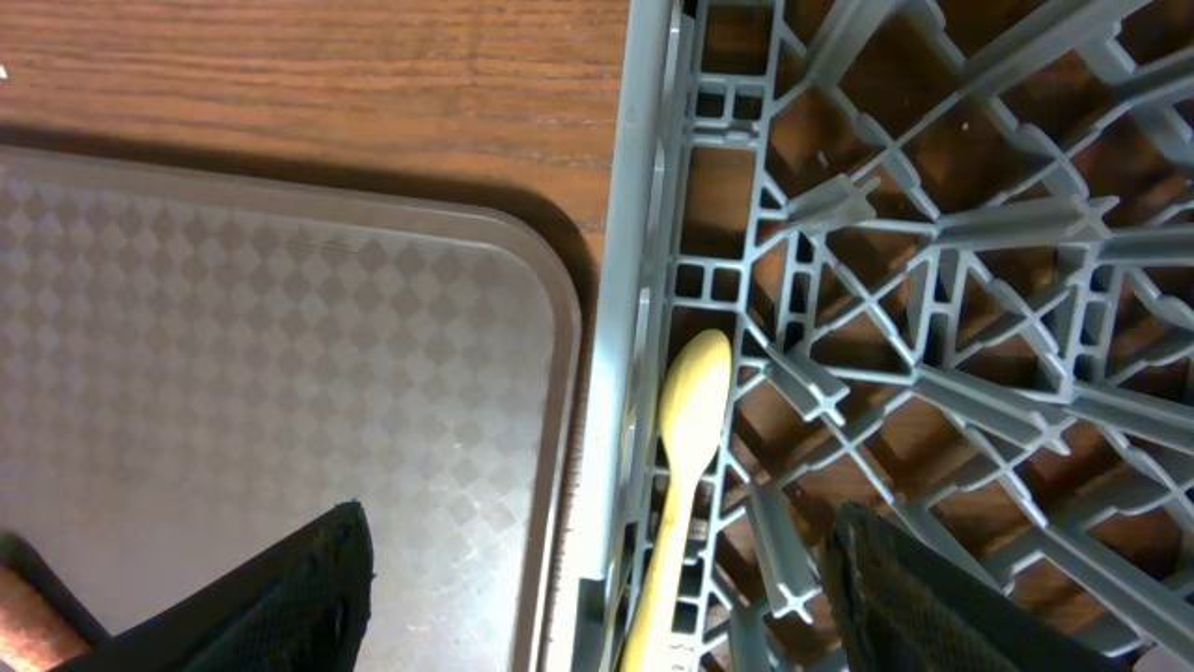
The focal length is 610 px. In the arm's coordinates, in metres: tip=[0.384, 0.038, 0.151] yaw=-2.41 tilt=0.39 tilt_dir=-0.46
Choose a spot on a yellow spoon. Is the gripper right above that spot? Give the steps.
Yellow spoon: pixel (694, 394)
Spot straight below the gripper: (628, 453)
Gap right in the image ≈ 0.018 m
Gap up in the image ≈ 0.005 m
Image right, in the arm's axes = (cos(yaw), sin(yaw)) = (cos(-2.41), sin(-2.41)) = (-0.744, -0.668)
Image up, in the arm's axes = (-sin(yaw), cos(yaw)) = (0.668, -0.744)
Move = gap right · image right + gap up · image up = 0.018 · (-0.744, -0.668) + 0.005 · (0.668, -0.744) = (-0.010, -0.016) m
New position = tip + move = (0.384, 0.038) + (-0.010, -0.016) = (0.374, 0.022) m
Distance to move = √((-0.010)² + (-0.016)²) = 0.019 m
Lined up (within 0.02 m)? 0.019 < 0.02, so yes
